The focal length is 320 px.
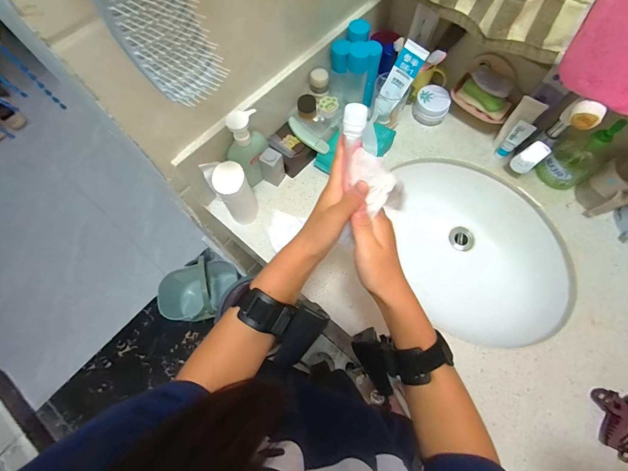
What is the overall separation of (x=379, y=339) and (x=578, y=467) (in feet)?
1.41

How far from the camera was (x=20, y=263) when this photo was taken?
5.064 feet

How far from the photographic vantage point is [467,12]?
1.594 ft

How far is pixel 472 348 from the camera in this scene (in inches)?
22.23

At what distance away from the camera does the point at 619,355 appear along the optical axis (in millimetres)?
547

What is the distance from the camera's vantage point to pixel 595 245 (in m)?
0.62

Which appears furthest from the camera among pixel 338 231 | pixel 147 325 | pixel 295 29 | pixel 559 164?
pixel 147 325

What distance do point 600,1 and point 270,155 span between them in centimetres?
50.5

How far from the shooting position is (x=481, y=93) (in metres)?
0.64

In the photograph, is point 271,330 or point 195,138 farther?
point 195,138

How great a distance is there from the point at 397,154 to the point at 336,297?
341 mm

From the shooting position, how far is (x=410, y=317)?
0.32 m

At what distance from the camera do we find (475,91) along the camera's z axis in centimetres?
64.7

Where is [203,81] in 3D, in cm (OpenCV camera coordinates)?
(-10.9, -15.3, 31.2)

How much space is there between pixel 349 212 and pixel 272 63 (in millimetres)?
378

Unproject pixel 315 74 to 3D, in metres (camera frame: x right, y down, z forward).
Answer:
(0.005, -0.317, 0.613)

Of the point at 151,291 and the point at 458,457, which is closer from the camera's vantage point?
the point at 458,457

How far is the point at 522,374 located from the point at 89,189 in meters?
1.89

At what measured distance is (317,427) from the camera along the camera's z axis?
1.016 feet

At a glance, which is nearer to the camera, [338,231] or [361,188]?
[361,188]

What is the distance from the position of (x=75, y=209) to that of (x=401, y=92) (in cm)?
168.7

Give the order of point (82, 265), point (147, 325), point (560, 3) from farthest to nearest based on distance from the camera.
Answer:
point (82, 265), point (147, 325), point (560, 3)

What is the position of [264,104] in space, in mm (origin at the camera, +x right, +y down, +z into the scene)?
(-89, -242, 579)
